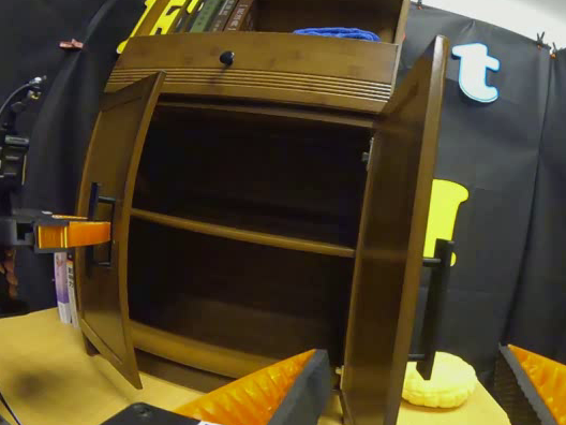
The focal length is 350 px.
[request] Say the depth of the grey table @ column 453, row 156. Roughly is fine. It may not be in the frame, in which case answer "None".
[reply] None
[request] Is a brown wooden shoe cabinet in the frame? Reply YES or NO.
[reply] YES.
